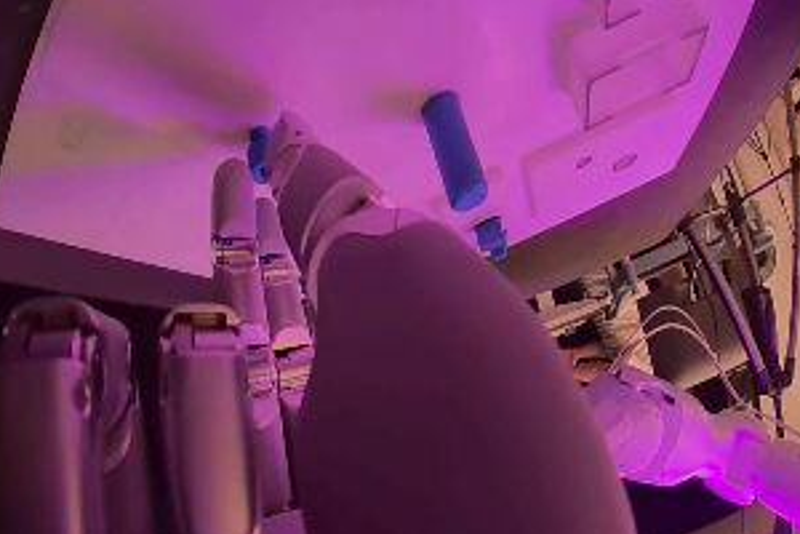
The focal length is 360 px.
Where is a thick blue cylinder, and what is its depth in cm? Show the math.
Position in the image: (452, 140)
Endpoints: (435, 94), (472, 206)
Span in pixels = √((472 − 435)² + (206 − 94)²) = 118 px
Real span ≈ 4.2 cm
Depth = focal length × real span / span in pixels = 360 × 4.2 / 118 = 12.8 cm
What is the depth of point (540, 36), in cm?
12.7
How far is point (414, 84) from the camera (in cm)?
14.3
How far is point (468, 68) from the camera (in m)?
0.139
